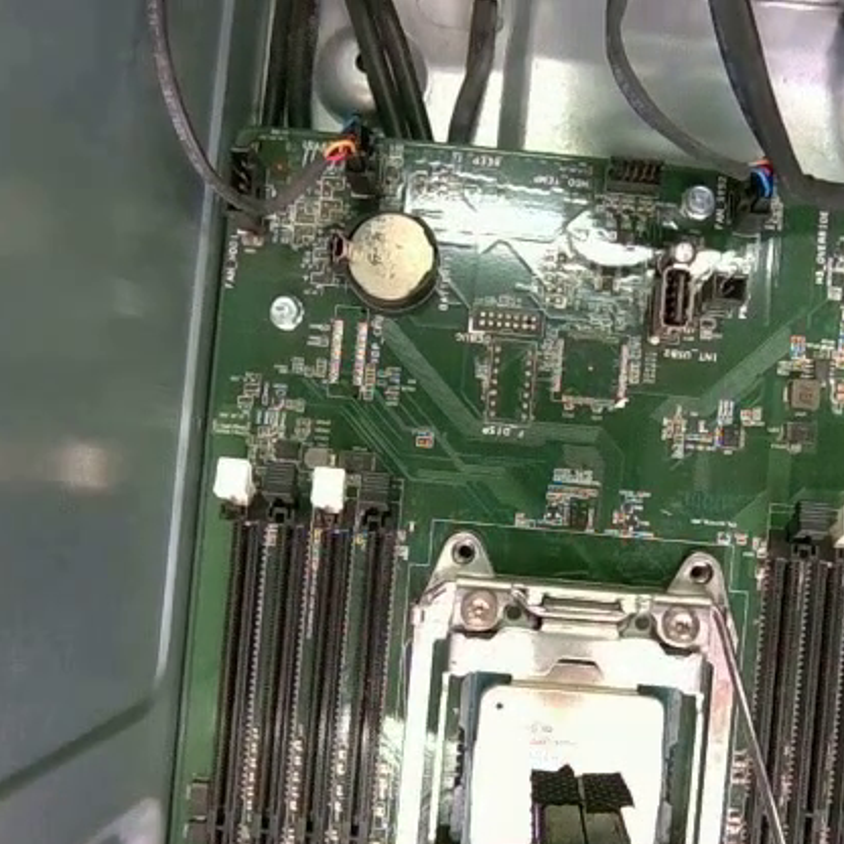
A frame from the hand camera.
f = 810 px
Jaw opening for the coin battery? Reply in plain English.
It measures about 22 mm.
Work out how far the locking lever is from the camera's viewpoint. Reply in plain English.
Looks like 187 mm.
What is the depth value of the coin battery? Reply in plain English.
183 mm or so.
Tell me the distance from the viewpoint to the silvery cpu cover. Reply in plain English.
Estimated at 183 mm.
